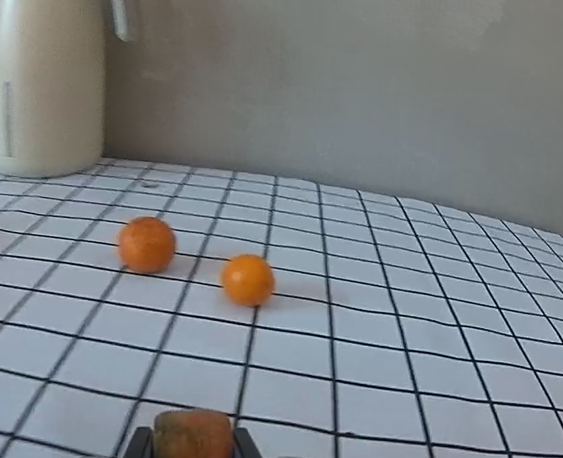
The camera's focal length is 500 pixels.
Of pixel [288, 331] and pixel [553, 116], the camera is closer to pixel [288, 331].
From the viewpoint of this photo, pixel [420, 321] is 33.6 cm away.
From where the picture was taken, pixel [352, 79] is about 56.8 cm away.
Pixel [195, 354] sits 26.3 cm from the camera.
The camera is separated from pixel [183, 107] by 58.4 cm.
The estimated depth of pixel [210, 294] from the camera is 32.5 cm.
The straight-line distance between pixel [288, 331] and pixel [183, 107] is 37.0 cm.
